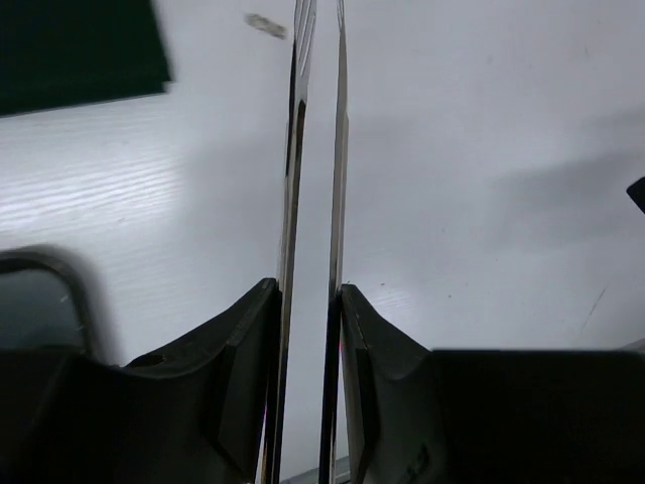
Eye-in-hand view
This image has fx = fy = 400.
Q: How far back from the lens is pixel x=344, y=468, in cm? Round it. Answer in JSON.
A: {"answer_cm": 38}
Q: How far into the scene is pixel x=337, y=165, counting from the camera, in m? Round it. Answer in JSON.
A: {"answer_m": 0.33}
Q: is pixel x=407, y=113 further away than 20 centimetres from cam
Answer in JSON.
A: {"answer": true}
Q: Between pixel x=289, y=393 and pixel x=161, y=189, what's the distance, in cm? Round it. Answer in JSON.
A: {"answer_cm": 20}
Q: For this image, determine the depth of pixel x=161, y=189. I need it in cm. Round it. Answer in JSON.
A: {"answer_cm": 29}
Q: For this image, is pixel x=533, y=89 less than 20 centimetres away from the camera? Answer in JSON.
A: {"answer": false}
